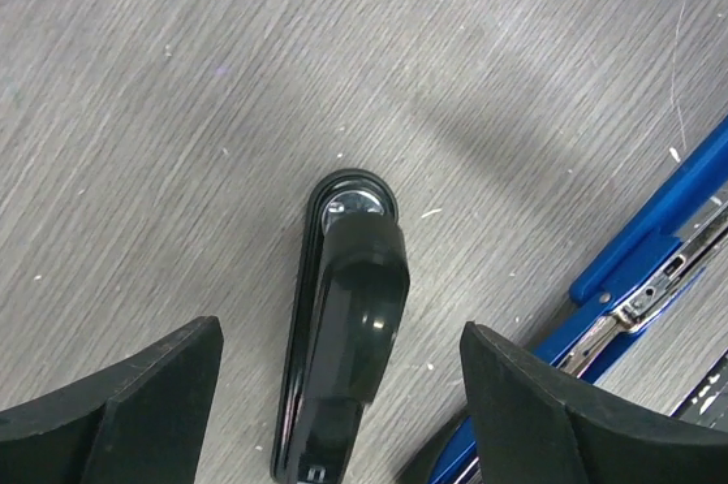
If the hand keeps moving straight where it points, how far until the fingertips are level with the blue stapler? 91 mm
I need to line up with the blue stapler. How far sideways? Right: 168 mm
